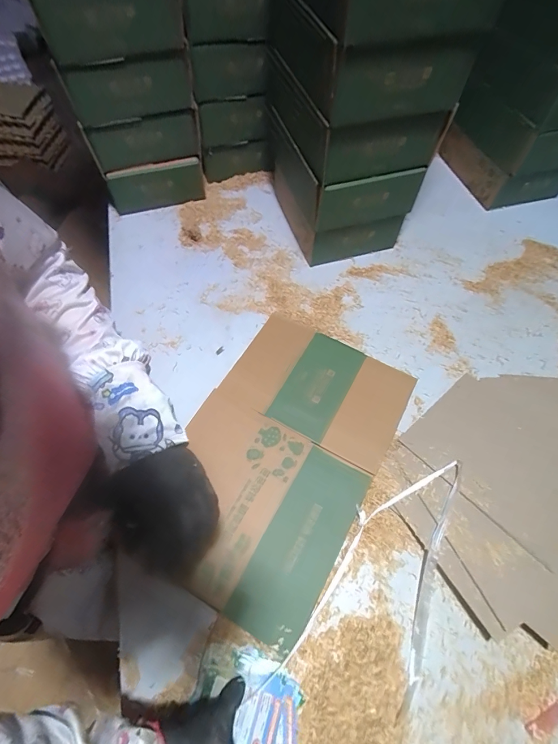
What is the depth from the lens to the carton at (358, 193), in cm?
69.4
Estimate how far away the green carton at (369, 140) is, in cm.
62.2
